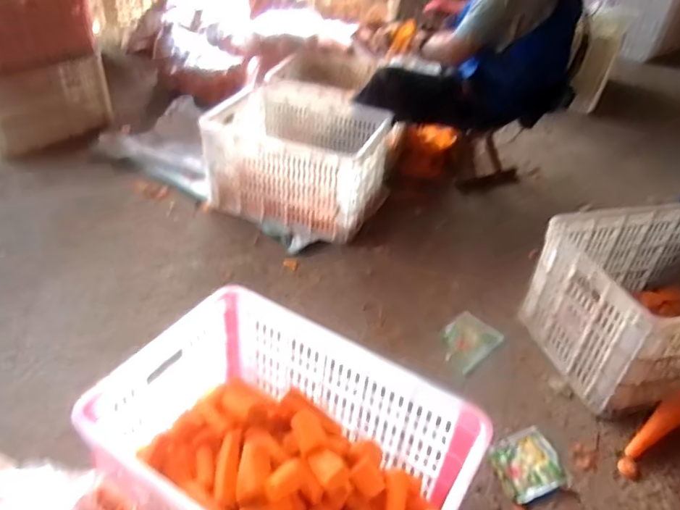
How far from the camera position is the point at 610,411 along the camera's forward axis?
1120 millimetres

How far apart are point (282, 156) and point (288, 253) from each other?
27.4 centimetres

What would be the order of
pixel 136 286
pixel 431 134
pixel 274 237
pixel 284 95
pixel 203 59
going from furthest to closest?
1. pixel 203 59
2. pixel 431 134
3. pixel 284 95
4. pixel 274 237
5. pixel 136 286

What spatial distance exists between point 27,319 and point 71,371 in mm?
199

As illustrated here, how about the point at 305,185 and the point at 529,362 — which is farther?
the point at 305,185

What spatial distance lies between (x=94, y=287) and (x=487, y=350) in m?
0.99

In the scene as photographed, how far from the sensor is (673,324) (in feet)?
3.28

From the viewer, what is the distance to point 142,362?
83.0 cm

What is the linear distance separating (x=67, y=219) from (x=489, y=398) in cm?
123.8

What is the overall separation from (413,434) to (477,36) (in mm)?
1209

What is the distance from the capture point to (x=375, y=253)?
1528 millimetres

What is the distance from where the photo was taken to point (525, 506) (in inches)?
38.63

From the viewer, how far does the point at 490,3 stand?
4.910ft

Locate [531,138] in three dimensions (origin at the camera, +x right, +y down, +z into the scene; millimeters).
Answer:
(720, -439, 2050)

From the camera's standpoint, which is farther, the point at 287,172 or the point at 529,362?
the point at 287,172

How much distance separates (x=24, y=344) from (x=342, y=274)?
0.79 meters

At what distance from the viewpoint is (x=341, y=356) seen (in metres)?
0.88

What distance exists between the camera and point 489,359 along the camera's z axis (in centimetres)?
122.5

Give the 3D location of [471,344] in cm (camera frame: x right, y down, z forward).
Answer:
(30.3, 20.7, 124.6)

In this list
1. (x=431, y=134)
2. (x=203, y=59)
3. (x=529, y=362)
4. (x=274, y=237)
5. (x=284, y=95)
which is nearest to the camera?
(x=529, y=362)

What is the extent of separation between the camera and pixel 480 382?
118.1 centimetres

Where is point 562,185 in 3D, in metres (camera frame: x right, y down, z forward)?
(0.851, -0.268, 2.089)

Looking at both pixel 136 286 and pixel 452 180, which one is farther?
pixel 452 180
